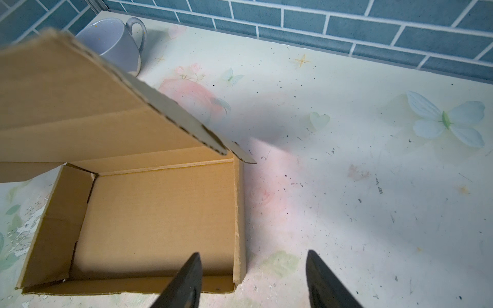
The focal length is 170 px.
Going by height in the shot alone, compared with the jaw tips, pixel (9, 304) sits lower.
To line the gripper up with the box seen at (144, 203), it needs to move 18 centimetres left.
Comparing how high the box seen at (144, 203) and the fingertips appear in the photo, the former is higher.
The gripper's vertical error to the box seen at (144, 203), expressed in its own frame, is 10 centimetres down.
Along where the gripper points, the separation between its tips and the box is 16 centimetres.
